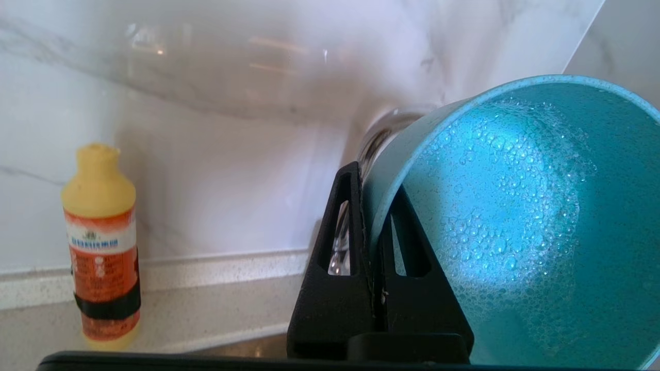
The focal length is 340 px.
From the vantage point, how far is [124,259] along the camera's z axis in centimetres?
32.2

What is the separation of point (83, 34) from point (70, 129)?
9.4cm

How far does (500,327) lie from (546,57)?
51.8 centimetres

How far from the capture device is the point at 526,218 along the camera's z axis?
187 millimetres

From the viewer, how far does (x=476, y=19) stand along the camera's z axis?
42.7 cm

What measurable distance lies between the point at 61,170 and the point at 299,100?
0.863 ft

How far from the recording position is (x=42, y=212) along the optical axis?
357 mm

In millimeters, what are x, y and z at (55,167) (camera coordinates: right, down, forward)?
(-280, -24, 339)

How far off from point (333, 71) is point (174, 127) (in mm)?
192

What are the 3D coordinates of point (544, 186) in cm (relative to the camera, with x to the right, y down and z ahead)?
(11.7, -0.2, 18.2)

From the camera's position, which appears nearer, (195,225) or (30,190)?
(30,190)

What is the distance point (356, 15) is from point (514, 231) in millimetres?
292

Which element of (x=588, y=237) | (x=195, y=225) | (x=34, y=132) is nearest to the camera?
(x=588, y=237)

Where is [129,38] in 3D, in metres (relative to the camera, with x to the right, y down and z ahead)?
(-0.183, -0.139, 0.302)

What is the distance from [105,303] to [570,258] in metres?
0.399

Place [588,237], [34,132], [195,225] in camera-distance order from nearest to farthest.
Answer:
[588,237]
[34,132]
[195,225]

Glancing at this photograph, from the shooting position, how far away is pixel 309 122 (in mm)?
427

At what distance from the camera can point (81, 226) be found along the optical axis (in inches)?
11.14

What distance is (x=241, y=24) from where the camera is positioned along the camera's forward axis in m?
0.331

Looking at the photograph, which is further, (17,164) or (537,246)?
(17,164)

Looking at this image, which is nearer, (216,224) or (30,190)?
(30,190)

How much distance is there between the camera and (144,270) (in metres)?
0.449

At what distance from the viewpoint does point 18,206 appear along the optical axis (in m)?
0.343
